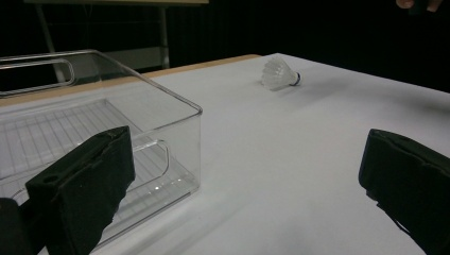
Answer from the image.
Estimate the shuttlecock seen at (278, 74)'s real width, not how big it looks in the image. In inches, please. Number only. 2.4
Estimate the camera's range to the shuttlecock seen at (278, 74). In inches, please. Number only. 17.5
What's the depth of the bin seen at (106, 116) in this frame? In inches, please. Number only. 12.5
